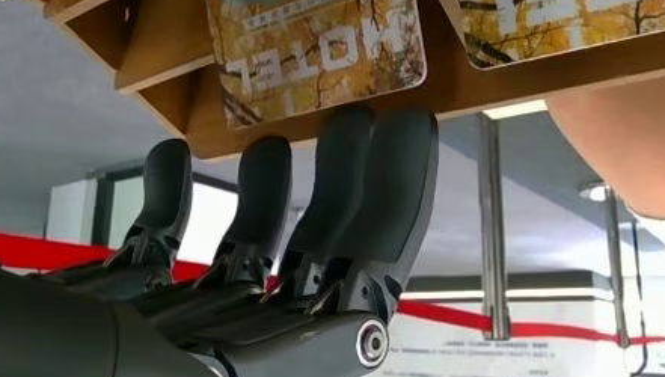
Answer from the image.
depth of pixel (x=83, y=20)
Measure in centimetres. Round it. 17 cm.
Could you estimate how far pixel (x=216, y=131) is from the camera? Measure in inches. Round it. 7 in.
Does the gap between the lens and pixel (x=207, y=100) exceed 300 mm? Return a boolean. False
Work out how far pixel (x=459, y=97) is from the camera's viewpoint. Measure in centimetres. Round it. 14 cm.
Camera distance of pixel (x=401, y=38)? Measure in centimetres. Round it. 12 cm.
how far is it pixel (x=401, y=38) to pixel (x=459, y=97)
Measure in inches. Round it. 1 in.
